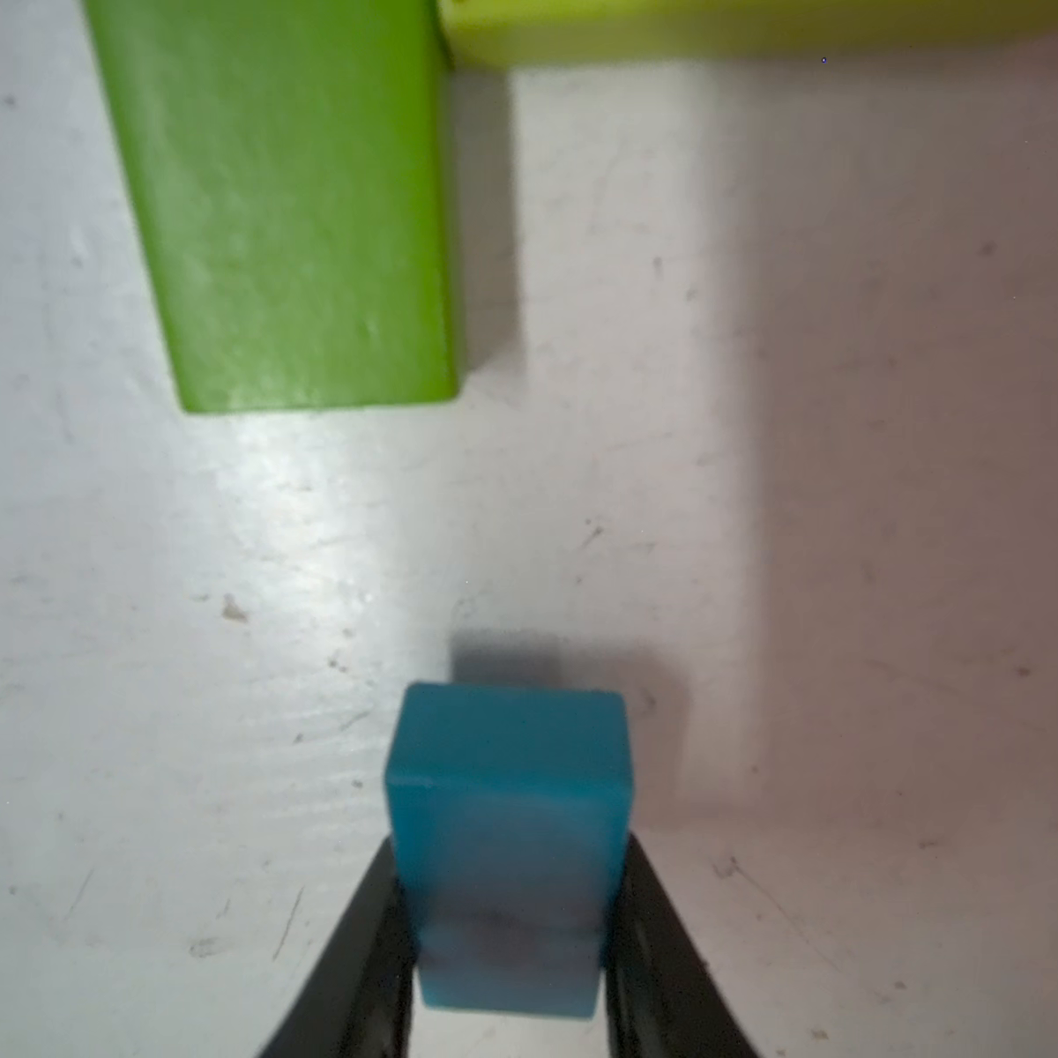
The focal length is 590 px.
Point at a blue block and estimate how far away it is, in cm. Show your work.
Position in the image: (510, 765)
Edges: (394, 845), (623, 855)
Size in the image = √((623 − 394)² + (855 − 845)²) = 229 px
Real size ≈ 3.0 cm
Distance from the camera = focal length × real size ÷ size in the image = 590 × 3.0 ÷ 229 = 7.7 cm
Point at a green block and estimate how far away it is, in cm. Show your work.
Position in the image: (276, 104)
Edges: (134, 206), (445, 193)
Size in the image = √((445 − 134)² + (206 − 193)²) = 311 px
Real size ≈ 3.0 cm
Distance from the camera = focal length × real size ÷ size in the image = 590 × 3.0 ÷ 311 = 5.7 cm
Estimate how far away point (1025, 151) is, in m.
0.067
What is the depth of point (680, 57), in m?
0.062
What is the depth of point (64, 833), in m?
0.106
